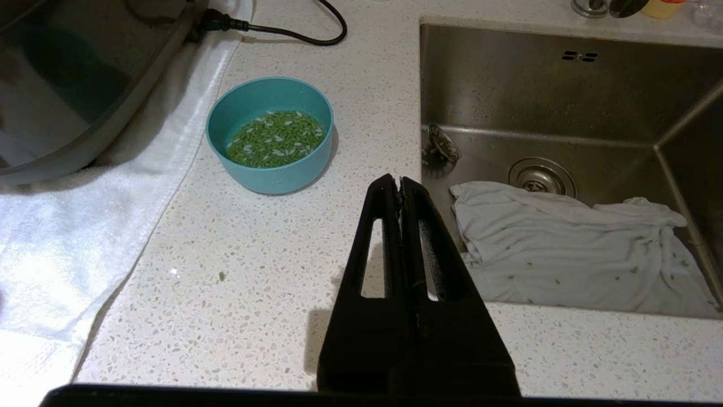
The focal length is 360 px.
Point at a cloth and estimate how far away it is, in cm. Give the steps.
Pixel: (575, 242)
Edge pixels: (462, 239), (693, 257)
Span in pixels = sqrt((693 - 462)^2 + (257 - 239)^2) = 232 px
True span ≈ 36.5 cm
Depth = focal length * true span / span in pixels = 360 * 36.5 / 232 = 56.6 cm
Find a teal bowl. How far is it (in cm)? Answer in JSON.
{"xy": [270, 134], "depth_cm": 36.5}
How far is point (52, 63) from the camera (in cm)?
24.4
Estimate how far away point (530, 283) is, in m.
0.542
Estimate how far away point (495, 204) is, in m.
0.587
